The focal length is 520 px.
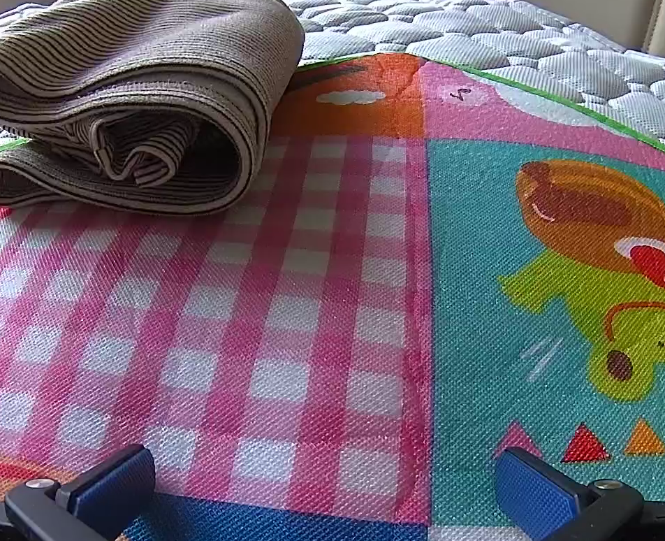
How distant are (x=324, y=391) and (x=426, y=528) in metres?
0.054

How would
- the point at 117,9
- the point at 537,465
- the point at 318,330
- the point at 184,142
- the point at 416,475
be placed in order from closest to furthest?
the point at 537,465, the point at 416,475, the point at 318,330, the point at 184,142, the point at 117,9

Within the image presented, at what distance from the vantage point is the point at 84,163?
23.2cm

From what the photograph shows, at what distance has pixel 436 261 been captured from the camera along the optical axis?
206mm

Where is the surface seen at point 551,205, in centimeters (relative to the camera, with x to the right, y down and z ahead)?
(10.2, -3.2, 22.8)

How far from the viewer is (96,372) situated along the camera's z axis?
16.3cm

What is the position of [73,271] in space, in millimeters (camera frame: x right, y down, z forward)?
(-106, -2, 195)

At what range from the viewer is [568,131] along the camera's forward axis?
0.904 feet

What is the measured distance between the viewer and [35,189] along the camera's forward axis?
0.227 meters

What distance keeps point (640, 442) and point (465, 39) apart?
1.216ft

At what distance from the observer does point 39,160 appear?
220 mm

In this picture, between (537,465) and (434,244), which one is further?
(434,244)

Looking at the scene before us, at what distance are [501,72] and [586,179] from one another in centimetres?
16.0

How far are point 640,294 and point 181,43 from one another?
0.734 ft

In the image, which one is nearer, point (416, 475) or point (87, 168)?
point (416, 475)

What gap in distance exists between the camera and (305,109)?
294mm

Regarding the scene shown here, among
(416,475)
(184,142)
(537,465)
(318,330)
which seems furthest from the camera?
(184,142)

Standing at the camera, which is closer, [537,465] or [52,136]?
[537,465]

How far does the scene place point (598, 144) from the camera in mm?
267

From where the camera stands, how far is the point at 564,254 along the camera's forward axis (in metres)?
0.205

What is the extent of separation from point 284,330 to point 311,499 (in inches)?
2.43

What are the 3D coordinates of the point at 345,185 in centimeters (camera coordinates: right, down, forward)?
(0.6, -4.0, 24.1)

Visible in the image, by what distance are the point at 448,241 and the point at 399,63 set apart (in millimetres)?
181
